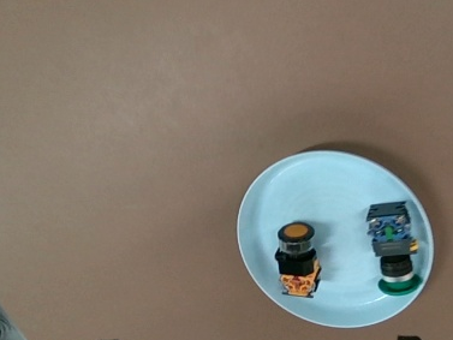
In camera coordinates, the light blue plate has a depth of 44 cm.
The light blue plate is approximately 18 cm in width.
